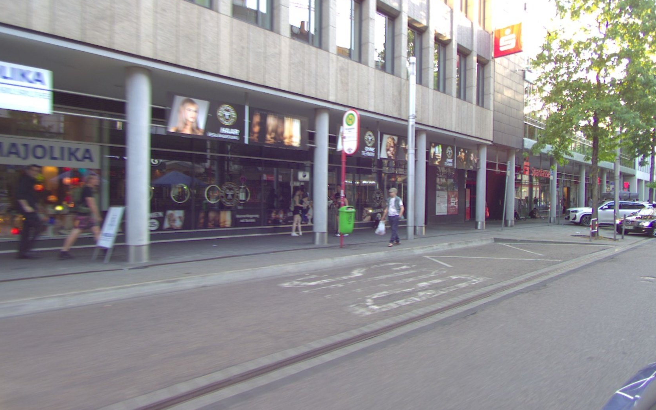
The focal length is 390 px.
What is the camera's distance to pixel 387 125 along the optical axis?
14.5m

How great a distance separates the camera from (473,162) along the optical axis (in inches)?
692

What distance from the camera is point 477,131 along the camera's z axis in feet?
55.7

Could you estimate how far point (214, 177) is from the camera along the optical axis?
1900 cm

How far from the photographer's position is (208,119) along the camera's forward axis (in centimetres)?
883

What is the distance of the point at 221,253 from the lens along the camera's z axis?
29.4 ft

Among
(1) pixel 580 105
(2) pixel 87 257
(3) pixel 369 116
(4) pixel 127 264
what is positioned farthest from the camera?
(1) pixel 580 105

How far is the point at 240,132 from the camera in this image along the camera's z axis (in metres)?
9.45

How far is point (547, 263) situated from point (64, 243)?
11.9m

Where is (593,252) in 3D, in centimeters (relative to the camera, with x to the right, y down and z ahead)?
(789, 136, 1195)

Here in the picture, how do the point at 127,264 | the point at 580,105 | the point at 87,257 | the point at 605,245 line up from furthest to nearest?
the point at 580,105 > the point at 605,245 > the point at 87,257 > the point at 127,264

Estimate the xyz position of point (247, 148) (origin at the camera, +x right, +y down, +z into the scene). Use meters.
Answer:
(-3.53, -2.39, 16.91)

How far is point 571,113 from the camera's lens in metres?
15.5

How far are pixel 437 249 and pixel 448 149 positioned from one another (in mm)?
6172

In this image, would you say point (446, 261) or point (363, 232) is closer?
point (446, 261)

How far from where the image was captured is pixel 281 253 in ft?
30.0

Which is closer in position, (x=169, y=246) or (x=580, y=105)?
(x=169, y=246)

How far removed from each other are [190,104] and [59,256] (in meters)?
4.16

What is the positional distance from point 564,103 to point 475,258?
10.6 m

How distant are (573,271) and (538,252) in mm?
2518

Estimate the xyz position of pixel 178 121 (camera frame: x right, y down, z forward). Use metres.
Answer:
(-3.27, -1.74, 8.41)

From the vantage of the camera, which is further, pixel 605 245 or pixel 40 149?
pixel 605 245

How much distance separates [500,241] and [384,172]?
9.63m
